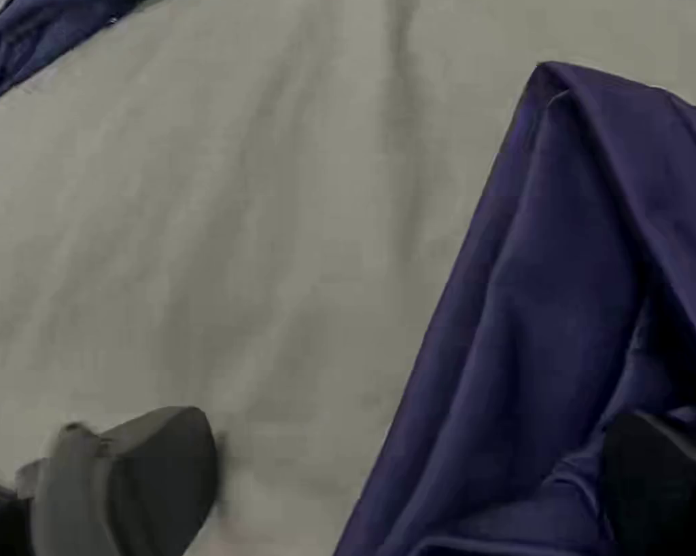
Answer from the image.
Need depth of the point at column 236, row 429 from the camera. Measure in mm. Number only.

101

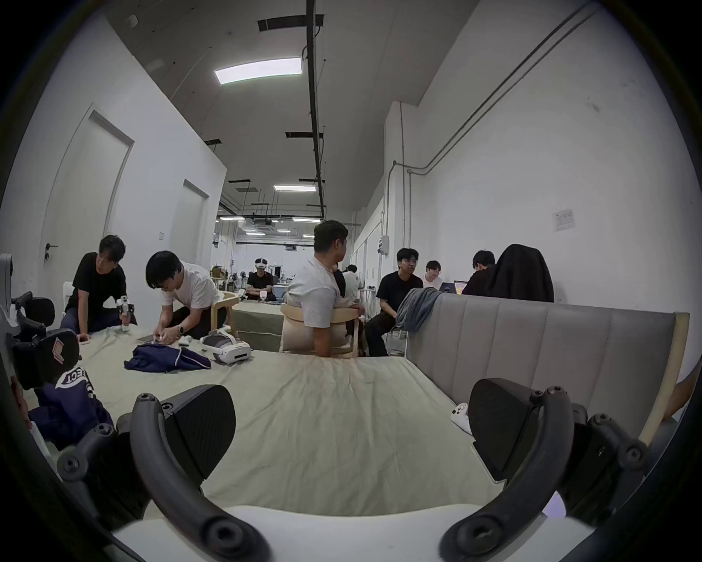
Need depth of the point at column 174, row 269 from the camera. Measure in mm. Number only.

942

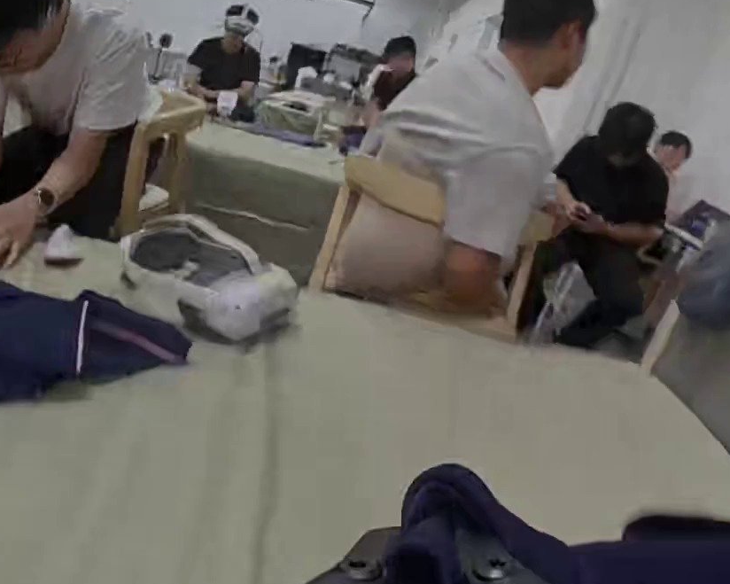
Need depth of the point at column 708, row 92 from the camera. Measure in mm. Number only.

2631

